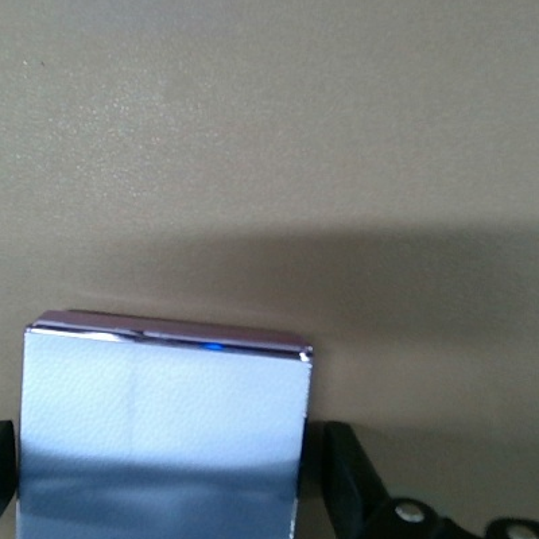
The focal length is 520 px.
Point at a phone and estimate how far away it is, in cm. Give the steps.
Pixel: (161, 427)
Edge pixels: (20, 438), (299, 452)
Size in pixels = √((299 − 20)² + (452 − 438)²) = 279 px
True size ≈ 7.1 cm
Distance = focal length × true size ÷ size in pixels = 520 × 7.1 ÷ 279 = 13.2 cm
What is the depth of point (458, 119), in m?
0.13
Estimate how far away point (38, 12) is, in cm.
14.2
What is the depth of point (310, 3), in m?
0.13
